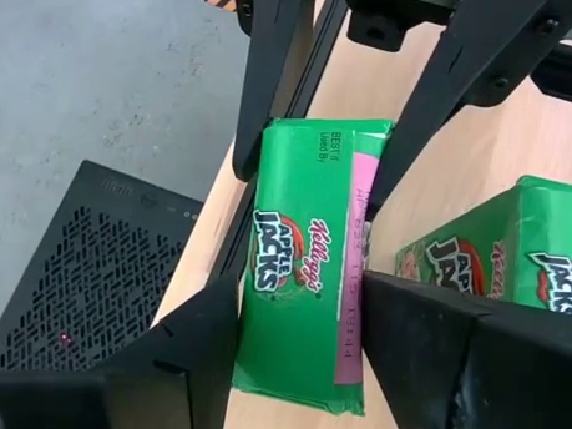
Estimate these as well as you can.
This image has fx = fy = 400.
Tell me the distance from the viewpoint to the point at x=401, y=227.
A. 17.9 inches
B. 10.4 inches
B. 10.4 inches
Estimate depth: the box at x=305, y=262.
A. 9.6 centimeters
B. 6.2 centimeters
A. 9.6 centimeters
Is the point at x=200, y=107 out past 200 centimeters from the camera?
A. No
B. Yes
A. No
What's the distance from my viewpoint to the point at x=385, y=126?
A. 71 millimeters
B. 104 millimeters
B. 104 millimeters
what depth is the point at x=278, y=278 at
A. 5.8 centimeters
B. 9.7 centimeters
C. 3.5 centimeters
B. 9.7 centimeters
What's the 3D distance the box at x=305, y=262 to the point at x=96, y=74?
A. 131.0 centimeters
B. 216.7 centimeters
A. 131.0 centimeters
